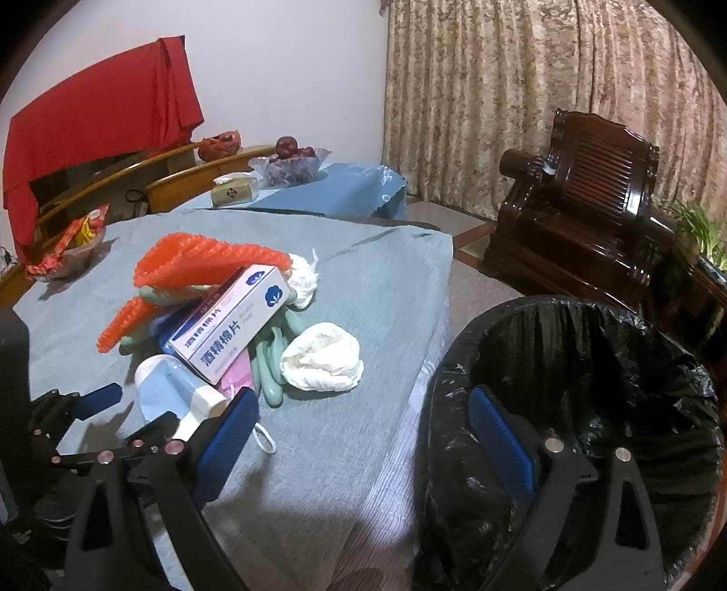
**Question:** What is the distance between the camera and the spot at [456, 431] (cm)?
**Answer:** It's about 14.9 centimetres away.

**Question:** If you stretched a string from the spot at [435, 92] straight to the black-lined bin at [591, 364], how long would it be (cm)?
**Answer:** Around 232.6 centimetres, point to point.

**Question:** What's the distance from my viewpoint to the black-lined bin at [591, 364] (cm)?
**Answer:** Close to 25.4 centimetres.

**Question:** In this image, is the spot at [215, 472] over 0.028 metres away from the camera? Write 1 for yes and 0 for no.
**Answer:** 1

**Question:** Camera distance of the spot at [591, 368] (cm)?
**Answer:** Estimated at 25.4 centimetres.

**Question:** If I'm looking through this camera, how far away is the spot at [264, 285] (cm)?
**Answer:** Depth: 21.2 centimetres.

